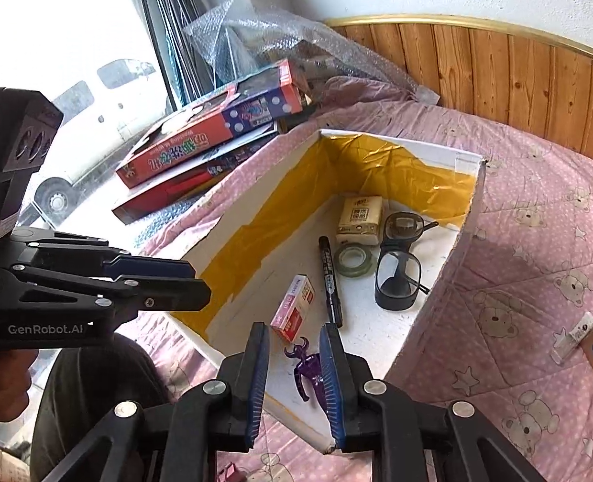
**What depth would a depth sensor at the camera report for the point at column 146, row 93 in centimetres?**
387.7 centimetres

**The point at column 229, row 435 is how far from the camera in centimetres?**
6.2 centimetres

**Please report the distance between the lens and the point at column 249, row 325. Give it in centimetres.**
34.3 centimetres

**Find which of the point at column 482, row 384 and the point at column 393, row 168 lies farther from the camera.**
the point at column 393, row 168

